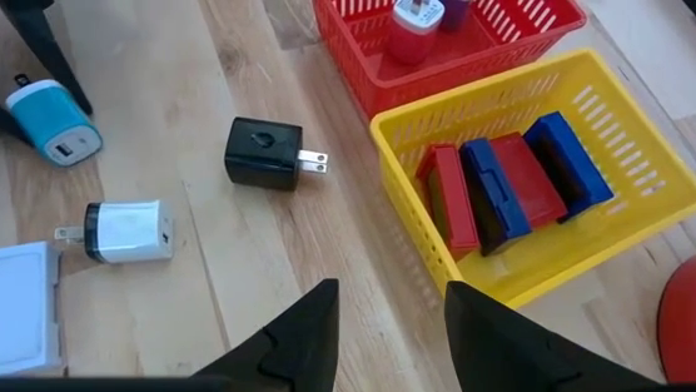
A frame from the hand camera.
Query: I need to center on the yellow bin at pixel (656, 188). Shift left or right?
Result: right
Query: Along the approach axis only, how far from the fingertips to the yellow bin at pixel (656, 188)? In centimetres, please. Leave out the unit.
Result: 12.8
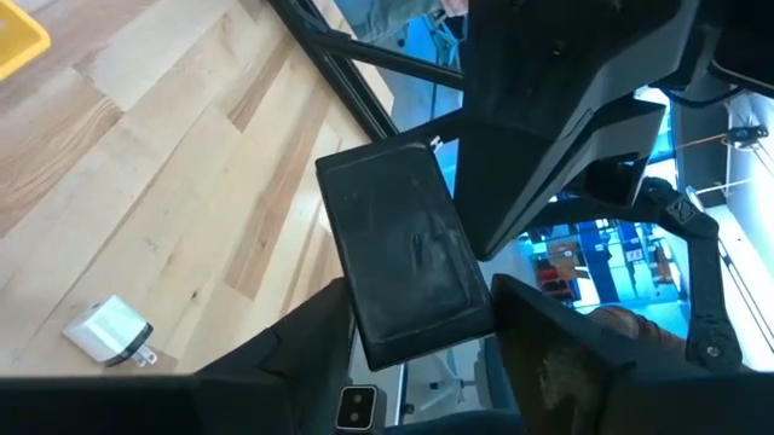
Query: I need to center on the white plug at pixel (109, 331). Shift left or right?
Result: left
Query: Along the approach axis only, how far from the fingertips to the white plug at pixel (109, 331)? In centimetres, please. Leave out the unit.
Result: 10.0
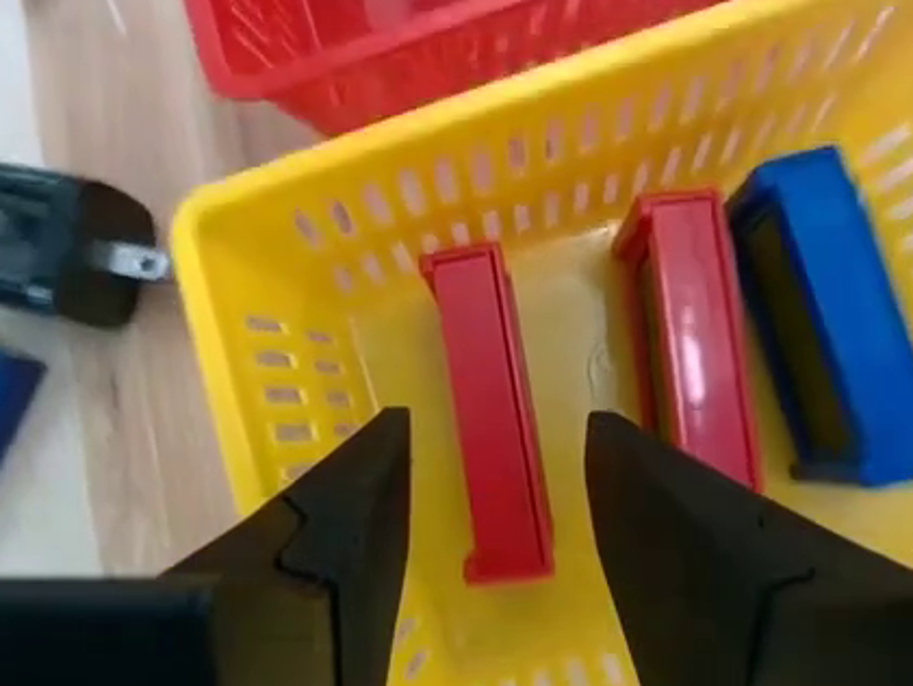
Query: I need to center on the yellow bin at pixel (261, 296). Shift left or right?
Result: left
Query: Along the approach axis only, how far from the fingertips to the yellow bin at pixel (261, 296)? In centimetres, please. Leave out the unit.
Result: 2.9
